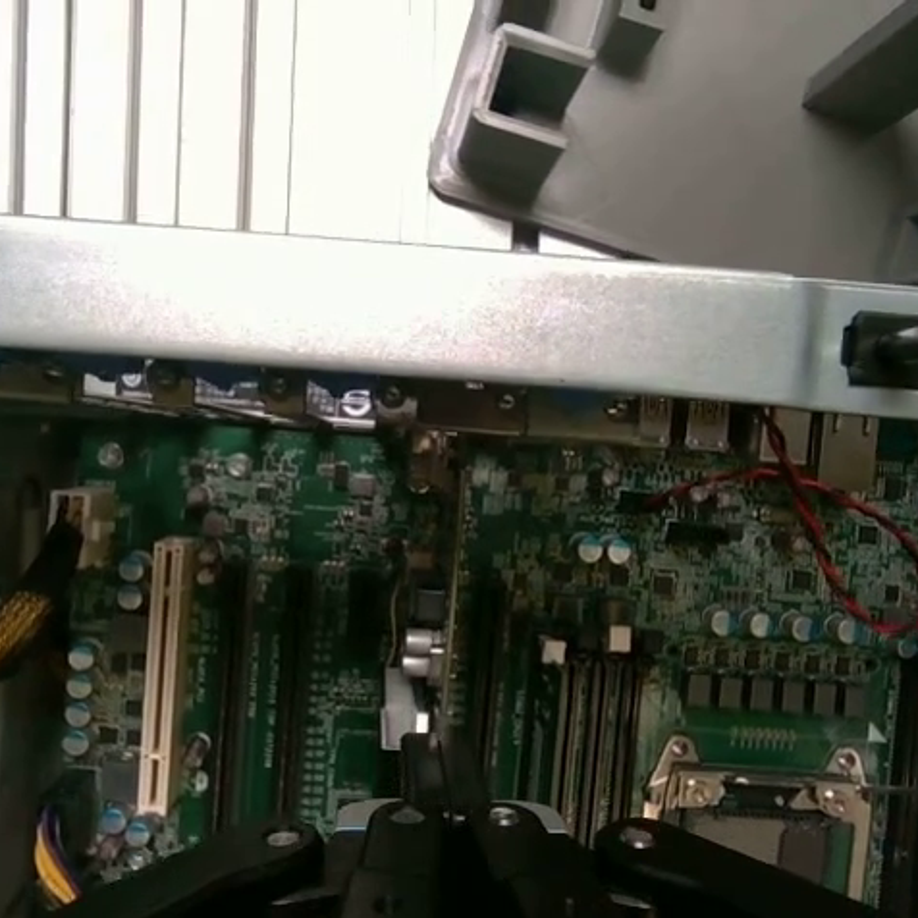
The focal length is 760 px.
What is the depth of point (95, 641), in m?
0.246
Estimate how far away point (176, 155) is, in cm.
26.0
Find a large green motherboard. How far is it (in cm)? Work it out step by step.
Location: (656, 664)
Edge pixels: (72, 639), (903, 663)
Size in the image = sqrt((903 - 72)^2 + (663 - 639)^2) = 831 px
Physical size: about 27.4 cm
Distance from the camera = focal length * physical size / size in the image = 760 * 27.4 / 831 = 25.1 cm
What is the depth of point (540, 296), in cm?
9.5
